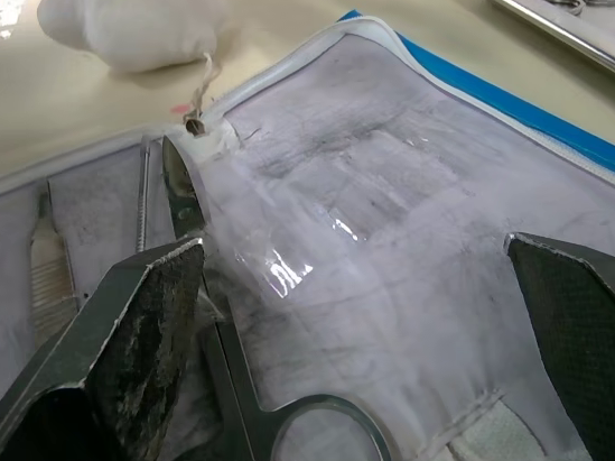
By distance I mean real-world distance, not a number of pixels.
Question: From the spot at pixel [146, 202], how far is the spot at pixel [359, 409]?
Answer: ~8.1 cm

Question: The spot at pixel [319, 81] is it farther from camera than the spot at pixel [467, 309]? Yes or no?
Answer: Yes

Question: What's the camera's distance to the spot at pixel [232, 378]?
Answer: 9.0 cm.

